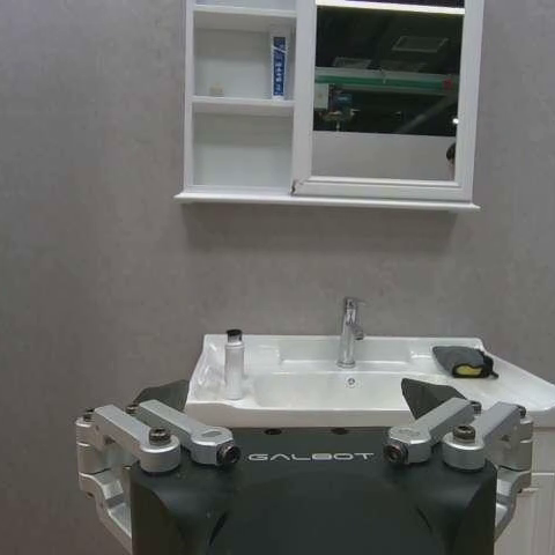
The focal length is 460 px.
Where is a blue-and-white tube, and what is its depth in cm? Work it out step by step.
Pixel: (279, 65)
Endpoints: (280, 28), (280, 98)
Size in pixels = 98 − 28 = 70 px
Actual size ≈ 17.5 cm
Distance = focal length × actual size ÷ size in pixels = 460 × 17.5 ÷ 70 = 115.0 cm
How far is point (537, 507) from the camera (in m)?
0.902
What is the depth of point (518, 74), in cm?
126.9
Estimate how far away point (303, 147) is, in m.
1.146
